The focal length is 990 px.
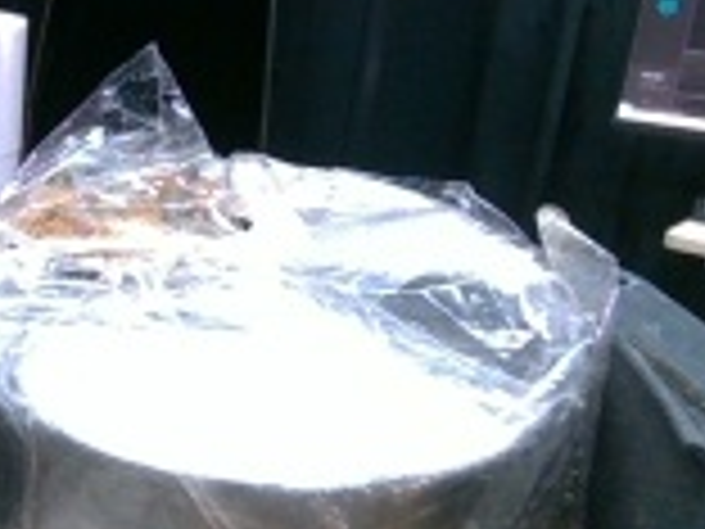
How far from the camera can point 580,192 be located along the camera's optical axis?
82.38 inches

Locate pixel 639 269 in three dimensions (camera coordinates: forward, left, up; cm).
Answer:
(205.4, -53.9, -0.7)

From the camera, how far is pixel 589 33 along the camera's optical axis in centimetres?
205.0

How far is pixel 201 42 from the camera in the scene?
1.412 meters

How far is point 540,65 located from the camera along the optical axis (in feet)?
6.864

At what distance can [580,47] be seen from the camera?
6.751 ft

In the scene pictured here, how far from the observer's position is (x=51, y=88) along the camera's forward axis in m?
1.506

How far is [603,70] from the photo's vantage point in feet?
6.726

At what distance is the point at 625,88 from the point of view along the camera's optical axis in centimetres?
175.9

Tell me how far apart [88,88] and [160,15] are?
0.167m

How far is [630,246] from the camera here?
81.20 inches

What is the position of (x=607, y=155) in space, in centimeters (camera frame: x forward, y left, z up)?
(206.2, -48.5, 21.5)

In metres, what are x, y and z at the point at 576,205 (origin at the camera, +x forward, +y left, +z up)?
(2.102, -0.434, 0.120)

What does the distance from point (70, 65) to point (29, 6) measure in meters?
0.116

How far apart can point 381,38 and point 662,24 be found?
49.1 centimetres

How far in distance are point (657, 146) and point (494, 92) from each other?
332mm
